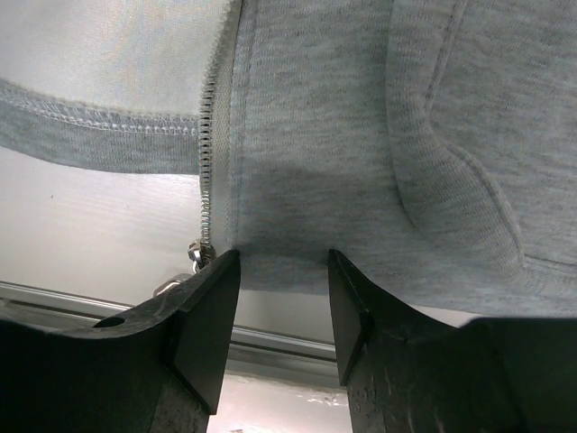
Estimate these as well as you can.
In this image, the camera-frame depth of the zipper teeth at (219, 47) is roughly 11cm.
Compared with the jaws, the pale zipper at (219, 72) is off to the left.
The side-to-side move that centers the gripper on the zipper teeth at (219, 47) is 2cm left.
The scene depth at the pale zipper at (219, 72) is 11cm.
